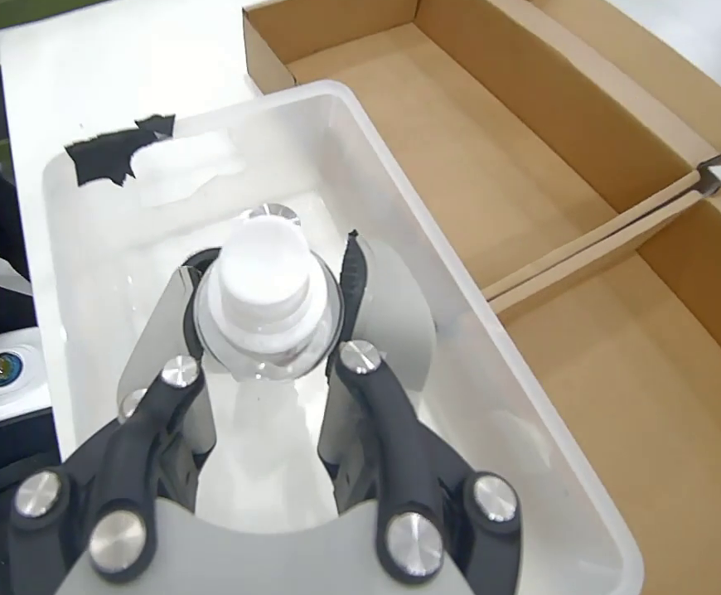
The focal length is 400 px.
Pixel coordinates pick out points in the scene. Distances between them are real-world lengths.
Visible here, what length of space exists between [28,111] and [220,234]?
0.840ft

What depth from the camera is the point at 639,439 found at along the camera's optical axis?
286 millimetres

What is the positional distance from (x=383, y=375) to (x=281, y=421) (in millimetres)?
188

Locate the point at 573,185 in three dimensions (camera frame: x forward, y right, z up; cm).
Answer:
(36.8, 18.1, 9.7)

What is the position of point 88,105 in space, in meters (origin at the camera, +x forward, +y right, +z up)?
(0.336, -0.269, 0.191)

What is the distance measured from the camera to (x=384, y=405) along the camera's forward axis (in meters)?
0.08

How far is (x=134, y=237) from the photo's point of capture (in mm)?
277

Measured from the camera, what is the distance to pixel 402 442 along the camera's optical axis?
7.7cm

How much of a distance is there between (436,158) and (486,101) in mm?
97

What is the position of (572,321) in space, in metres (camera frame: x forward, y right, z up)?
(0.314, 0.149, -0.016)

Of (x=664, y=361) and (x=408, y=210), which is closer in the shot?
(x=408, y=210)

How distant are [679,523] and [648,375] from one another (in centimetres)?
9.1

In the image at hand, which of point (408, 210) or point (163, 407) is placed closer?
point (163, 407)

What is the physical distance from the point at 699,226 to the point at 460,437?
0.742 feet

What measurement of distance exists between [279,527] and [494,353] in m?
0.16

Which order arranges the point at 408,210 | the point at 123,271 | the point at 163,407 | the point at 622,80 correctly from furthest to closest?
1. the point at 622,80
2. the point at 123,271
3. the point at 408,210
4. the point at 163,407

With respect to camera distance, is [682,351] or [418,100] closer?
[682,351]

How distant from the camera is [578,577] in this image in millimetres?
181

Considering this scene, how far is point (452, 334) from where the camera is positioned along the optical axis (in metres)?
0.22

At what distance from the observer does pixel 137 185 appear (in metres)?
0.24

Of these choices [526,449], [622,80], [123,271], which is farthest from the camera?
[622,80]

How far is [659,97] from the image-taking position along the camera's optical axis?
45.9cm

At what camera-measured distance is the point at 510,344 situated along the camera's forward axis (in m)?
0.19
